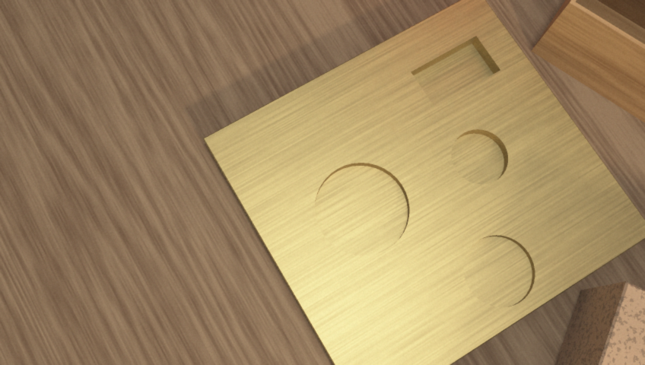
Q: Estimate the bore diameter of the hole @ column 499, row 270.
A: 31 millimeters
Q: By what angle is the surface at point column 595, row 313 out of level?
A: 90 degrees
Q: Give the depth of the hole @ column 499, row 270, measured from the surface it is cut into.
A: 3 millimeters
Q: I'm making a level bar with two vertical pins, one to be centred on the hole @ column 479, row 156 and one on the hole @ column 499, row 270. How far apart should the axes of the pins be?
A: 51 millimeters
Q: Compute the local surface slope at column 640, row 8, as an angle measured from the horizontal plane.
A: 90 degrees
